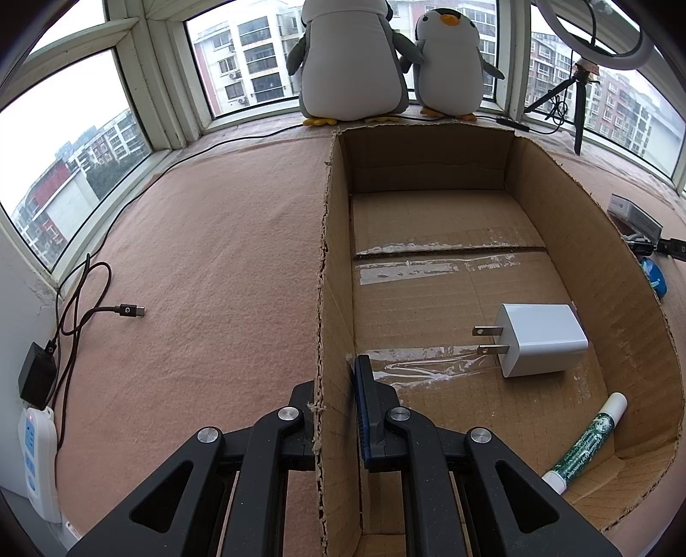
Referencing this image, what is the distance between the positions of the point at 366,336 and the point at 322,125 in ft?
1.22

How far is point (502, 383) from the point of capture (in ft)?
0.38

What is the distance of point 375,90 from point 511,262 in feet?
1.09

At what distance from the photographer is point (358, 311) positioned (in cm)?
15.4

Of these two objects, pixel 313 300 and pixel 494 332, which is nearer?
pixel 494 332

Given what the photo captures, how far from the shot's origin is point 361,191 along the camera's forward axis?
0.22m

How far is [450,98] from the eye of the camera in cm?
32.7

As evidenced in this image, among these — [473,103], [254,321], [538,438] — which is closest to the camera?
[538,438]

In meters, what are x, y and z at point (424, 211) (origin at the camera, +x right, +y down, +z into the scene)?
(0.064, -0.064, 0.197)

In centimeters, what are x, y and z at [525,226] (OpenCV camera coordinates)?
(15.1, -5.4, 17.8)

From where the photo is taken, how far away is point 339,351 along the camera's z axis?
102mm

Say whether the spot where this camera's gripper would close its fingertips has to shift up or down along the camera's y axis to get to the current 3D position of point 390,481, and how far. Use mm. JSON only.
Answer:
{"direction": "down", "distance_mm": 52}

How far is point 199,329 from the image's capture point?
162 millimetres

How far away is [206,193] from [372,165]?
207 mm

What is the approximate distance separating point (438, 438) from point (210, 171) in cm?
40.1

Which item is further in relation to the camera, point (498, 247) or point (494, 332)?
point (498, 247)

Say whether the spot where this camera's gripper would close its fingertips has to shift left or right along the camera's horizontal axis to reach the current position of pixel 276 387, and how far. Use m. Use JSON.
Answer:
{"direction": "left", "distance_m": 0.036}

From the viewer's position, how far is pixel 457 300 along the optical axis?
0.15 metres

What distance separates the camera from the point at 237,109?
1.526ft

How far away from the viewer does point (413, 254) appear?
17.3 centimetres

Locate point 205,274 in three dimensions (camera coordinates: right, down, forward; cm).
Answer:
(-11.2, -1.4, 19.2)

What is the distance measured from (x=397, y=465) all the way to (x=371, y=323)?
0.09 meters

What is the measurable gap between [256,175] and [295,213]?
110 millimetres

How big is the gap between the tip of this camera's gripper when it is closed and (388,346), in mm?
26

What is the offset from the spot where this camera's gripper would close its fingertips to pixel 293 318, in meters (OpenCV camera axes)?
(-0.031, -0.018, 0.028)

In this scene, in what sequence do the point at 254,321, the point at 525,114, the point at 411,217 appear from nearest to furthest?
the point at 254,321, the point at 411,217, the point at 525,114

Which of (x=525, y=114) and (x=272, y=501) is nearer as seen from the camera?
(x=272, y=501)
